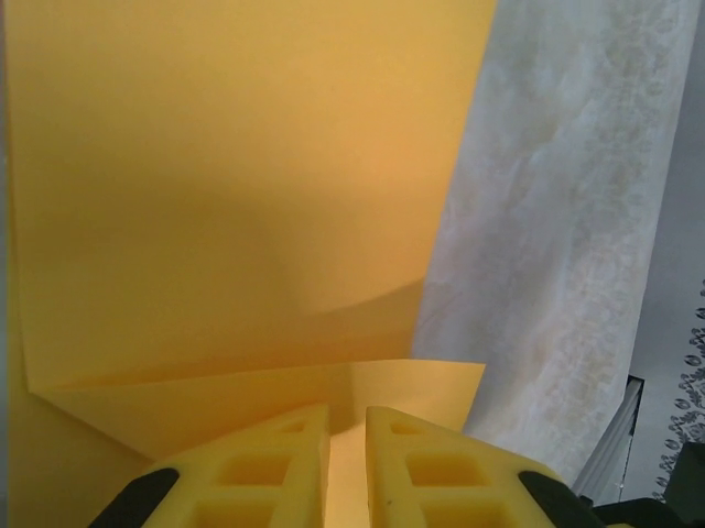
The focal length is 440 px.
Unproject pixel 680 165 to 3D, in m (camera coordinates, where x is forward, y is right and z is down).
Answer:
(0.454, 0.355, -0.108)

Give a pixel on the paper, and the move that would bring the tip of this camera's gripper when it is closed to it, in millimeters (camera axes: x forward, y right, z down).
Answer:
(243, 198), offset (-11, -20, -47)

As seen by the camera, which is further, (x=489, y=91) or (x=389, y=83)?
(x=489, y=91)

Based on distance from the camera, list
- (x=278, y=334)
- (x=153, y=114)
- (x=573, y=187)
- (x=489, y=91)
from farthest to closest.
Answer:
(x=573, y=187)
(x=489, y=91)
(x=278, y=334)
(x=153, y=114)

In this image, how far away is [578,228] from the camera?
0.232 m

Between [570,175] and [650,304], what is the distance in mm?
405

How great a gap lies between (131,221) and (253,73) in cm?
3.4

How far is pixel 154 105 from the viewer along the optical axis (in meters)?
0.068

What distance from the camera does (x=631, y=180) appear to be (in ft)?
0.974

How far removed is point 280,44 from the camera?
8.1 cm

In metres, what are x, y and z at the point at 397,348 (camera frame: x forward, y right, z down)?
(0.128, 0.015, 0.024)

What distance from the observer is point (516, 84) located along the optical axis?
0.493 feet

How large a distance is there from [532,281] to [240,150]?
160 millimetres

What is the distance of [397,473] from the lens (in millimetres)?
63

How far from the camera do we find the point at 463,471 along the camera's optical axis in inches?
2.78

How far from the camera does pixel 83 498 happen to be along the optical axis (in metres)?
0.072

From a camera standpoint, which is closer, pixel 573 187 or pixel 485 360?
pixel 485 360

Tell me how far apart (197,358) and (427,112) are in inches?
3.33
